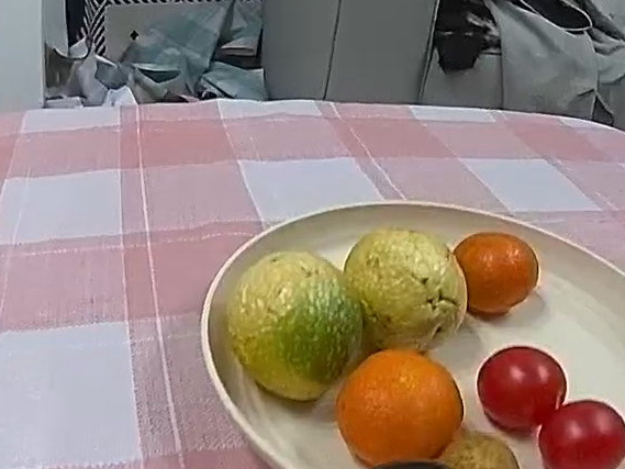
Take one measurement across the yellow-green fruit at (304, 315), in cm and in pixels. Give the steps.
True span: about 4.5 cm
Edges: (240, 367), (345, 284)
Span in the image = sqrt((345 - 240)^2 + (367 - 284)^2) = 134 px
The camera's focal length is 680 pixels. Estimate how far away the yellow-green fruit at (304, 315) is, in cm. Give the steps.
Distance = focal length * true span / span in the image = 680 * 4.5 / 134 = 22.8 cm
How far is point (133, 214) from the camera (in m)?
0.332
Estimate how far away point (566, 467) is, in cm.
21.9
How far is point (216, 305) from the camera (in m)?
0.241
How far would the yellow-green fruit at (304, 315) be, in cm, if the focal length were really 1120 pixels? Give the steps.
Distance = focal length * true span / span in the image = 1120 * 4.5 / 134 = 37.6 cm
